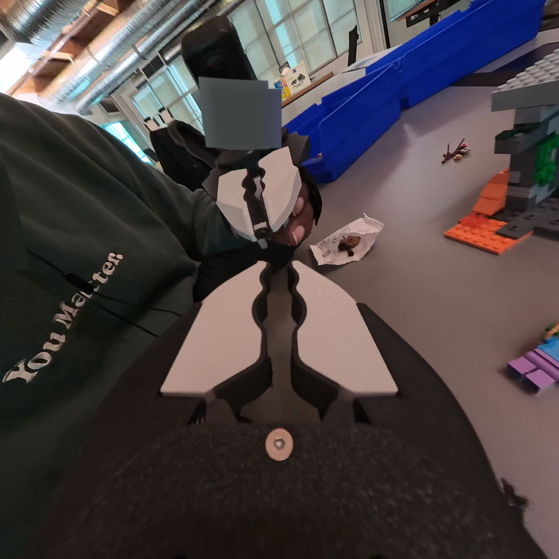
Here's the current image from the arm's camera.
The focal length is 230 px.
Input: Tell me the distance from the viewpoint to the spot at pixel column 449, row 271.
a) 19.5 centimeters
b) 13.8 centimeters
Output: a) 19.5 centimeters
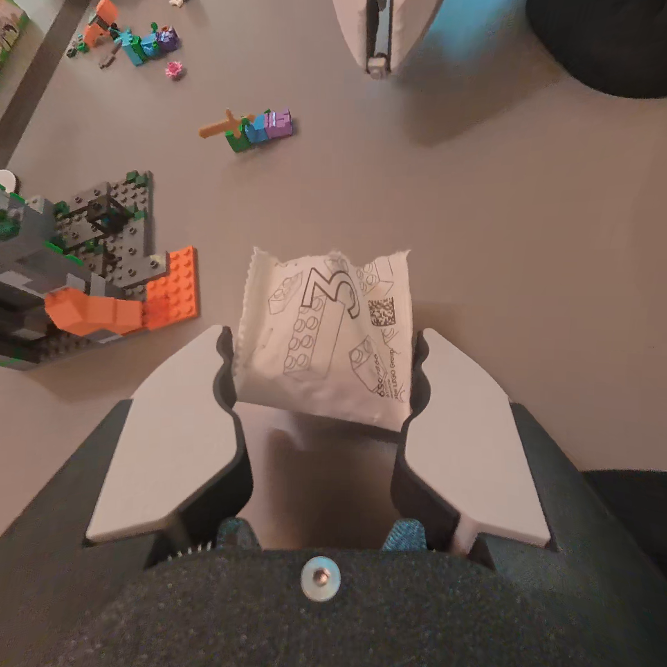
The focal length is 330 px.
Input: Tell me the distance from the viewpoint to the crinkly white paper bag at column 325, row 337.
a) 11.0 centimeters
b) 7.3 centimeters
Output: a) 11.0 centimeters
